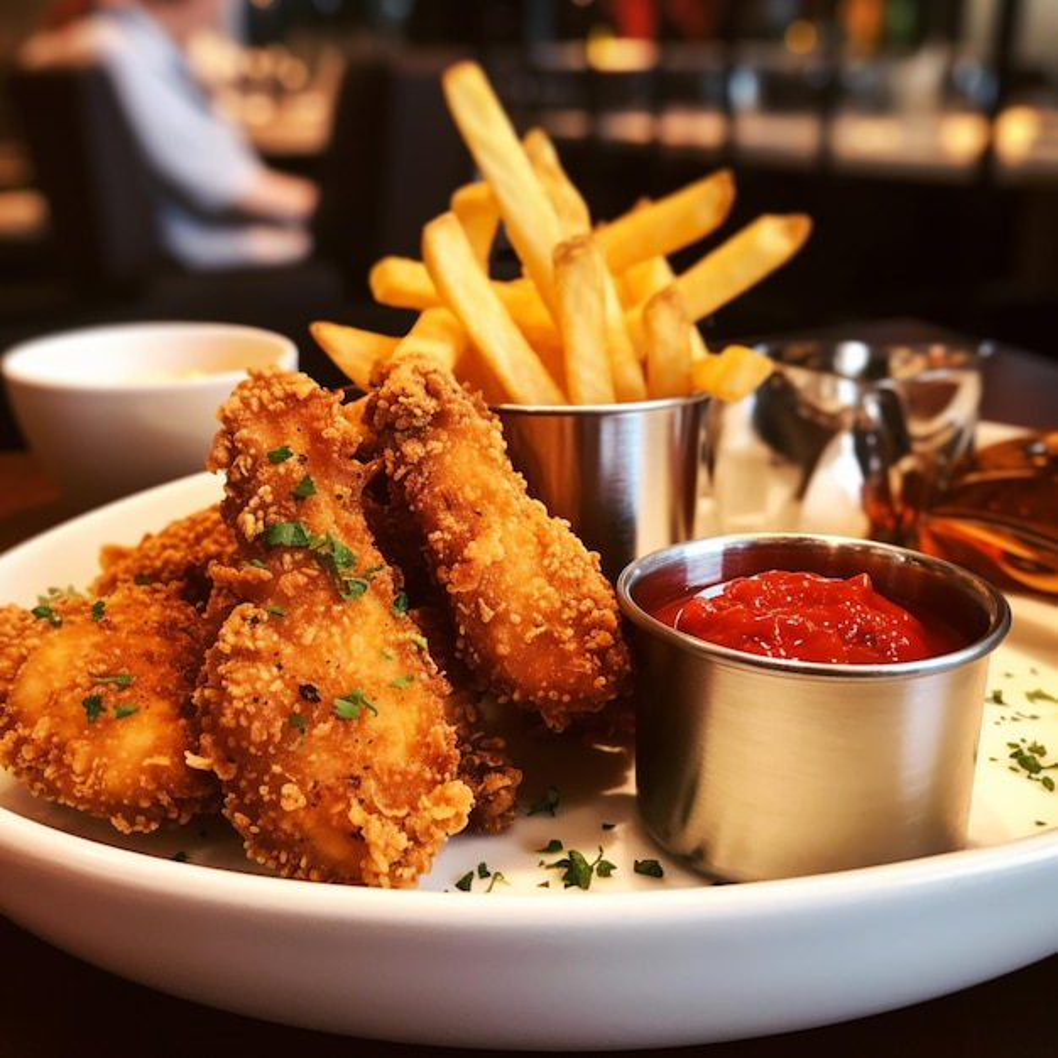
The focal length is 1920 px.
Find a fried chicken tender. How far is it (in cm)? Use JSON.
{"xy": [318, 656], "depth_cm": 31.0}
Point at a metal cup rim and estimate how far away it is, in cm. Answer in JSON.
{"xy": [818, 668], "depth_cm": 30.0}
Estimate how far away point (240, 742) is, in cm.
30.3
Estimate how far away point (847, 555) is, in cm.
35.8
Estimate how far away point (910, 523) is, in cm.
45.8
